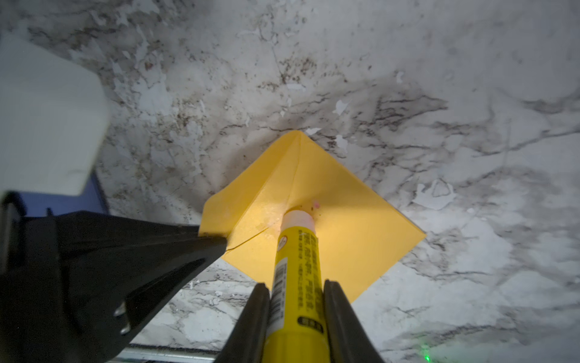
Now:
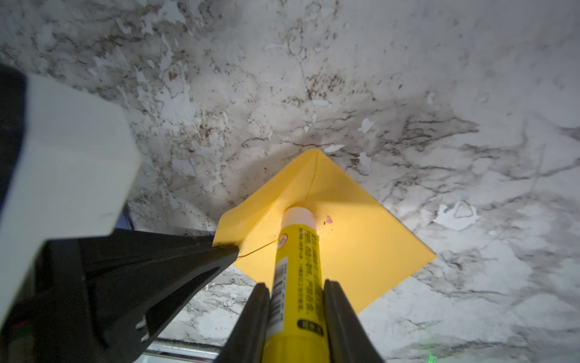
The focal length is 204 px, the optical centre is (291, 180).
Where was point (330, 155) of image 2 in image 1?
[311, 138]
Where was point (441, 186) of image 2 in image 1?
[417, 165]
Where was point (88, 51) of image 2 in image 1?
[64, 44]
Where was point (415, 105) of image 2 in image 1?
[385, 85]
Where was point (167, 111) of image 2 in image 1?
[144, 102]
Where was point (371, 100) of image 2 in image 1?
[343, 82]
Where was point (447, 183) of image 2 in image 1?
[423, 162]
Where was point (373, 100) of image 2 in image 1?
[345, 81]
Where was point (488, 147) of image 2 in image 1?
[457, 123]
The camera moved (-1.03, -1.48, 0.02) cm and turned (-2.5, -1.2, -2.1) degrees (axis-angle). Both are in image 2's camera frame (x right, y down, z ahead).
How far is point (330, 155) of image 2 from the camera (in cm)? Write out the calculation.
Same point in image 1: (311, 138)
Lens distortion: small
With the camera's turn undone = (311, 138) rotated by (2.5, 1.2, 2.1) degrees = (317, 129)
Disparity in y = 129 - 155 = -26 px
Pixels from centre = 129 - 180 = -51 px
Depth = (focal length * move down - pixels from centre * move ahead) / disparity = (204 * (-1.48) - (-51) * 0.02) / (-26) = (-301.92 - (-1.02)) / (-26) = -300.9 / (-26) = 11.6 cm
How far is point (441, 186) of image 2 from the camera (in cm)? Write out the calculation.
Same point in image 1: (417, 165)
Lens distortion: small
With the camera's turn undone = (417, 165) rotated by (2.5, 1.2, 2.1) degrees = (424, 161)
Disparity in y = 161 - 186 = -25 px
Pixels from centre = 161 - 180 = -19 px
Depth = (focal length * move down - pixels from centre * move ahead) / disparity = (204 * (-1.48) - (-19) * 0.02) / (-25) = (-301.92 - (-0.38)) / (-25) = -301.54 / (-25) = 12.1 cm
